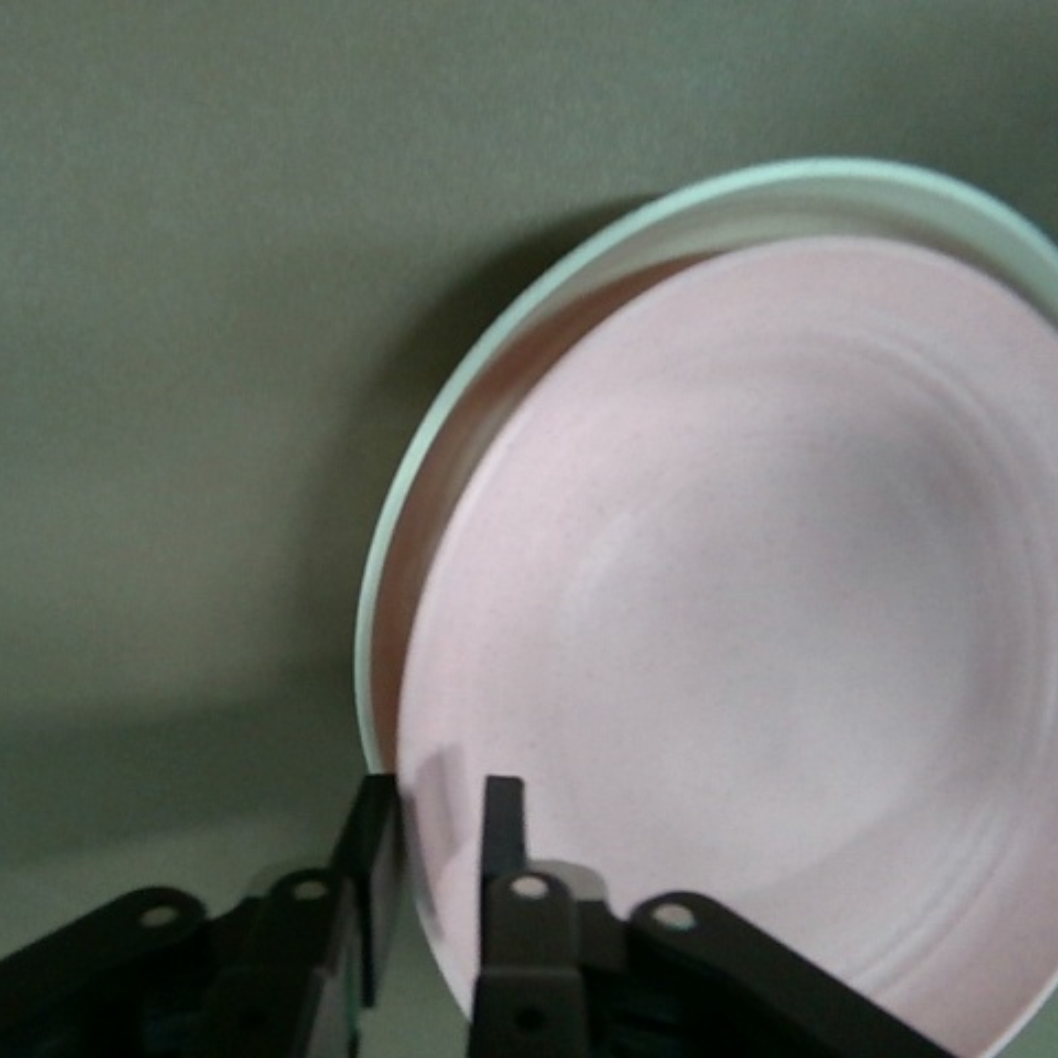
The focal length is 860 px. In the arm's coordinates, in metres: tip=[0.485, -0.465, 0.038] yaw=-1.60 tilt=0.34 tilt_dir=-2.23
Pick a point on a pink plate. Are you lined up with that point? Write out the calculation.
Pink plate: at (794, 594)
Where the gripper would land: (439, 851)
Offset right in the picture ≈ 0.091 m
Offset up in the picture ≈ 0.036 m
Picture right, in the arm's axes = (cos(yaw), sin(yaw)) = (cos(-1.60), sin(-1.60)) = (-0.029, -1.000)
Picture up, in the arm's axes = (-sin(yaw), cos(yaw)) = (1.000, -0.029)
Move = offset right · picture right + offset up · picture up = 0.091 · (-0.029, -1.000) + 0.036 · (1.000, -0.029) = (0.033, -0.092) m
Target = tip + move = (0.485, -0.465) + (0.033, -0.092) = (0.518, -0.557) m
Distance to move = √(0.033² + (-0.092)²) = 0.098 m
Lined up (within 0.02 m)? 0.098 ≥ 0.02, so no
